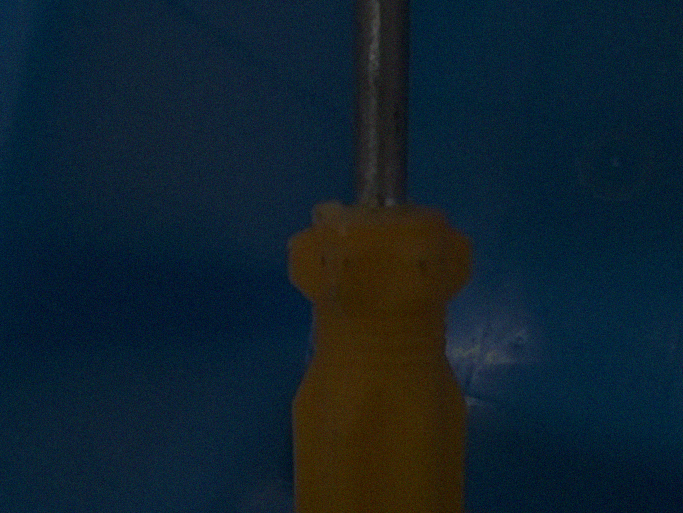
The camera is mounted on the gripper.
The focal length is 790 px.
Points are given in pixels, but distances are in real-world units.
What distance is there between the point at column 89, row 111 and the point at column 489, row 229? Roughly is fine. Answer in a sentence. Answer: The distance from the point at column 89, row 111 to the point at column 489, row 229 is 4 inches.
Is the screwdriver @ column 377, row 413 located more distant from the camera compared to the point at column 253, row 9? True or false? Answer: false
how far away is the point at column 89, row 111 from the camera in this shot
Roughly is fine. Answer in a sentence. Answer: The picture puts the point at column 89, row 111 at a depth of 4 inches.
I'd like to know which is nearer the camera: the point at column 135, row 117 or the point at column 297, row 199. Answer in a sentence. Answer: Between the point at column 297, row 199 and the point at column 135, row 117, the nearer to the camera turns out to be the point at column 135, row 117.
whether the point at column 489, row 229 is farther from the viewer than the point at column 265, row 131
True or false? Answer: true
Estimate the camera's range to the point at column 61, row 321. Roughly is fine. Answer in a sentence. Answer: The depth of the point at column 61, row 321 is 4 inches.
